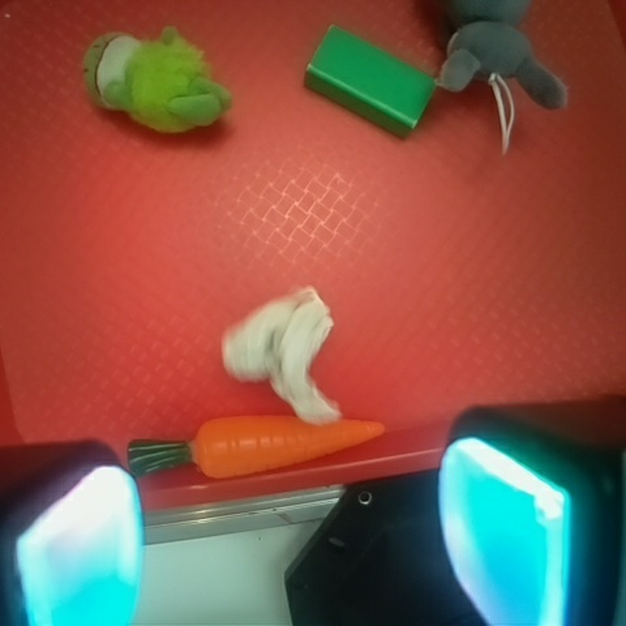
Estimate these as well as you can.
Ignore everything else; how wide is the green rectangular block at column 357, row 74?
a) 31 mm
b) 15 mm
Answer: a
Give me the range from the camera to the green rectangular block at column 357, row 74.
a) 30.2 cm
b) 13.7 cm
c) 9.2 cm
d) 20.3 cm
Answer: d
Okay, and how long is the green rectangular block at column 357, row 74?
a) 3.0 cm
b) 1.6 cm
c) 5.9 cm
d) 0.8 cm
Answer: c
